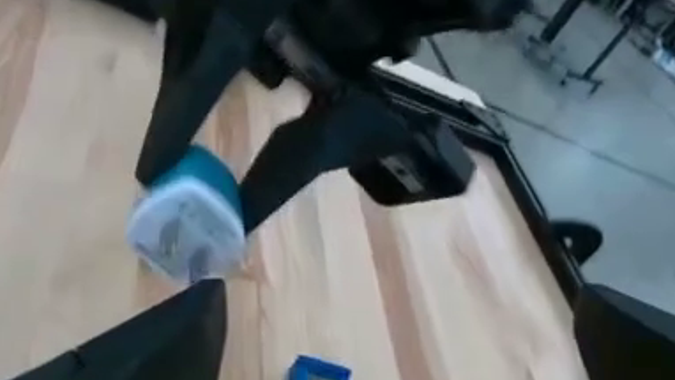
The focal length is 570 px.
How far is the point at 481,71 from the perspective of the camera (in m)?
4.136

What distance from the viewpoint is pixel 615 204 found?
356.9 centimetres

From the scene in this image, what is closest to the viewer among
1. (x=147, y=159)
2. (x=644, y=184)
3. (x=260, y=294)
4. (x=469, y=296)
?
(x=147, y=159)

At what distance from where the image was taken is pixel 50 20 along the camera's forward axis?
18.96 inches

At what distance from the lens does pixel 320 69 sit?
0.231 metres

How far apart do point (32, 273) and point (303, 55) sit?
19.2 cm

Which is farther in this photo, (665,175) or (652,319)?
(665,175)

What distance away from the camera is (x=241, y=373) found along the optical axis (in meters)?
0.321

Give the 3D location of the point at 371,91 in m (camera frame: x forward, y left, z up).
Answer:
(0.236, -0.014, 0.040)

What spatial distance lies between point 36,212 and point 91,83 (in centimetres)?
14.6

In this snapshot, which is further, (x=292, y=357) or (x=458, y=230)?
(x=458, y=230)

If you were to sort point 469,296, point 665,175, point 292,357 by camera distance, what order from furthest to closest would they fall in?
1. point 665,175
2. point 469,296
3. point 292,357

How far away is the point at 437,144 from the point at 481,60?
14.146 ft

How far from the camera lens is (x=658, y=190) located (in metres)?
4.168

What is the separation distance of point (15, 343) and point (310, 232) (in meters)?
0.219

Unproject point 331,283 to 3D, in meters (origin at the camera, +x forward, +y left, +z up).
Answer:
(0.412, 0.004, -0.068)

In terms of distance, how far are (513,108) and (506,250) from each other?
11.654 feet

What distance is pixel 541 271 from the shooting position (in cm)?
57.6

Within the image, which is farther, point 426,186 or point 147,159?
point 426,186

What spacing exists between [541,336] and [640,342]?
440 millimetres

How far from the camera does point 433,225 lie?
54.1 cm

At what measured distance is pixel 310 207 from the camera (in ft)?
1.525

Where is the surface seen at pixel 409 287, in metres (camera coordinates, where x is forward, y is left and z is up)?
(0.454, -0.057, -0.078)
